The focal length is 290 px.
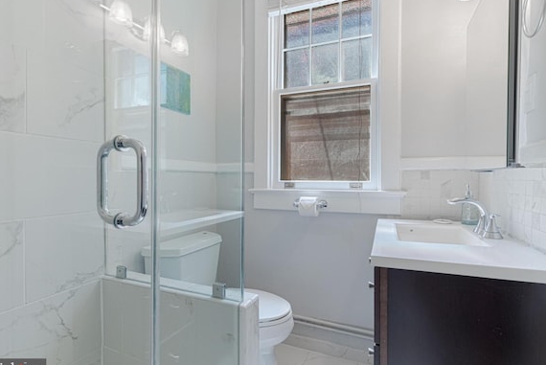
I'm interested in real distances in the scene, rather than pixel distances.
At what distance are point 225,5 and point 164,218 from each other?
115 centimetres

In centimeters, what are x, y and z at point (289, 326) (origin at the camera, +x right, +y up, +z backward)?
(8, -64, -131)

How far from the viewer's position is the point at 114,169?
1254mm

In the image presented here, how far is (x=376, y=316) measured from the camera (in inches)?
35.0

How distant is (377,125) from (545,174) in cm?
84

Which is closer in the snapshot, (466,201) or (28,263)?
(28,263)

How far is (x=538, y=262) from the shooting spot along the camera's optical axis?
2.55ft

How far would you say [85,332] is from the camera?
1187 millimetres

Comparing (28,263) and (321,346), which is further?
(321,346)

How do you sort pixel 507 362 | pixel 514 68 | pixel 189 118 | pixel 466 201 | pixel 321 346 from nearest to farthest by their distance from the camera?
pixel 507 362, pixel 514 68, pixel 466 201, pixel 189 118, pixel 321 346

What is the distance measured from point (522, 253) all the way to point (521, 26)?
0.77 m

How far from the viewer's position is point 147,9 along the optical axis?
1330 millimetres

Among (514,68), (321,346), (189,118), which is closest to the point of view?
(514,68)

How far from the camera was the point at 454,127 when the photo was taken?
1.43 meters

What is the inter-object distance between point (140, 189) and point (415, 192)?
1.31 m

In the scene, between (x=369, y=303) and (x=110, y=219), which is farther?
(x=369, y=303)

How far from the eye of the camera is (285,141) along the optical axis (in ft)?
6.08

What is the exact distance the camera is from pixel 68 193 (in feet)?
3.66

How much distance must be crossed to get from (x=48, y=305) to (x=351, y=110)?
1642 mm

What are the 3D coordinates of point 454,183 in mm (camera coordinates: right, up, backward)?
(937, -5, -1447)

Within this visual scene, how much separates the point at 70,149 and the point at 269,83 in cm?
115

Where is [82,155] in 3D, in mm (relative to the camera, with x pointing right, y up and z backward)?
(-737, 105, -1161)

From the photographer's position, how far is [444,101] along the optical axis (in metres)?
1.44
